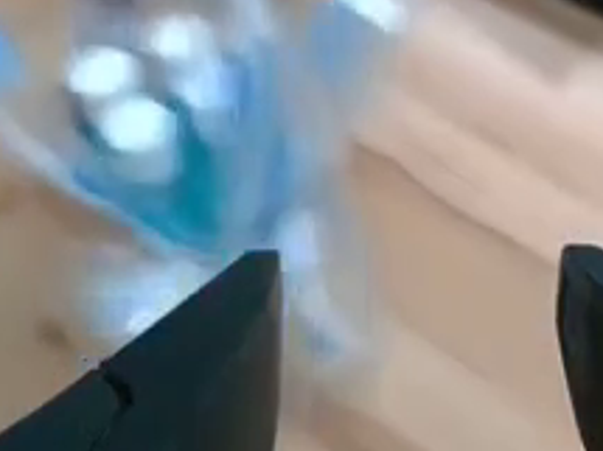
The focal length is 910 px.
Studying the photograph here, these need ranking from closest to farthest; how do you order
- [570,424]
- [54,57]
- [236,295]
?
[236,295] → [570,424] → [54,57]

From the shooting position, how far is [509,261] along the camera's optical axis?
360 millimetres

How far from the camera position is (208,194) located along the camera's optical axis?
0.30 m

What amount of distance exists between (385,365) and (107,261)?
0.417ft

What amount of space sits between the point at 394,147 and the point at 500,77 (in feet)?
0.20

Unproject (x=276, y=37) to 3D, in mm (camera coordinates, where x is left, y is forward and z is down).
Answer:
(8, 289, -60)

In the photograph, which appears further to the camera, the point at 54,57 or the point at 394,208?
the point at 54,57

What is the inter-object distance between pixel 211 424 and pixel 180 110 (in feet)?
0.79

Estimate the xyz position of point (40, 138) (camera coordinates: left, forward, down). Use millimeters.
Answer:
(123, 437, -42)

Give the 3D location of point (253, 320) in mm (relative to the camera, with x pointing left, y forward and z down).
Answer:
(4, 87, 9)

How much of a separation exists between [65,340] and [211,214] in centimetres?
10.5

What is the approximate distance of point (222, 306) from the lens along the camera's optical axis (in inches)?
3.53

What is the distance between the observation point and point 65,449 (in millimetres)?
64

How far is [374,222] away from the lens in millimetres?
381

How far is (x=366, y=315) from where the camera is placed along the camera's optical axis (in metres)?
0.36

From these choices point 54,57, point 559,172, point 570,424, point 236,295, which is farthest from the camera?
point 54,57

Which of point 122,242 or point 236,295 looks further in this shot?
point 122,242

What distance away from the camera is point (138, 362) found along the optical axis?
3.04 inches

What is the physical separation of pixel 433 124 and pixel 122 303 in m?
0.15

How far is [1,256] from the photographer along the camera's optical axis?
0.40m

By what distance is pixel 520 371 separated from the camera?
1.096 ft

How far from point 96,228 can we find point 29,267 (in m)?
0.03
